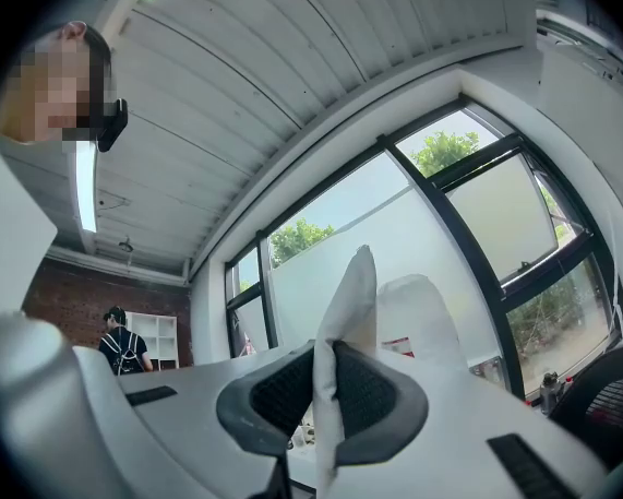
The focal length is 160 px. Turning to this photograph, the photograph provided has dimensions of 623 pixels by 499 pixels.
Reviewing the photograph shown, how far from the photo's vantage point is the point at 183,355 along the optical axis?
205.8cm

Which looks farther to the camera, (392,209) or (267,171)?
(267,171)

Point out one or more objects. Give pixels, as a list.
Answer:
- white fabric (350,300)

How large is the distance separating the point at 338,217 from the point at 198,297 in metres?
2.53

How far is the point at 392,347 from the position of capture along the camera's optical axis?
1.355 ft

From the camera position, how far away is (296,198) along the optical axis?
1.79 meters

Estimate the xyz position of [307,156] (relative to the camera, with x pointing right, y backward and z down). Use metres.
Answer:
(-0.050, -1.421, -0.853)

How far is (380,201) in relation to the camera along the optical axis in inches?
48.21

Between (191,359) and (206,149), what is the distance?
303.0 cm

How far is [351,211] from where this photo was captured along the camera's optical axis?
137.4 cm

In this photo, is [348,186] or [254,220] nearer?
[348,186]

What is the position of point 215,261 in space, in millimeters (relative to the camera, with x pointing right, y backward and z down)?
(-1498, -2405, 173)

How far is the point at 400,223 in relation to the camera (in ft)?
3.52

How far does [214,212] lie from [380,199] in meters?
1.99

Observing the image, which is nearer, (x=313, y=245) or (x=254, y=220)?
(x=313, y=245)

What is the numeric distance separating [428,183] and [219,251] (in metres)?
2.54

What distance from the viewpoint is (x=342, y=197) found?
1487mm

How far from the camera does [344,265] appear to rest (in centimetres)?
127.8
